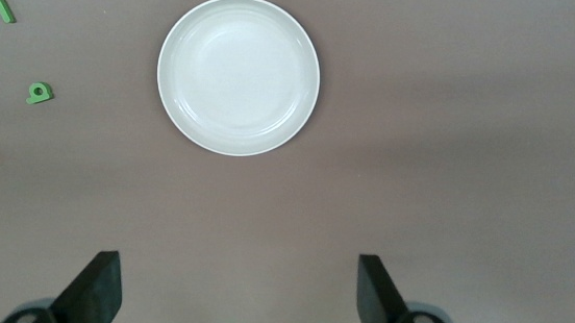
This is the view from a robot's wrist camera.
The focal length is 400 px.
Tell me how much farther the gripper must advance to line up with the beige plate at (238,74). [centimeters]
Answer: Around 36.0 centimeters forward.
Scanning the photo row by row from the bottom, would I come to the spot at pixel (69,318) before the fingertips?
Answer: Yes.
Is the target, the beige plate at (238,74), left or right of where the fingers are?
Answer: It's left for the beige plate at (238,74).
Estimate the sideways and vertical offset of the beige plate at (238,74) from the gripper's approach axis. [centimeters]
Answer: The gripper should go 2.6 centimeters left and 7.2 centimeters up.
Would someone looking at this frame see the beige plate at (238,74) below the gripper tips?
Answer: No.
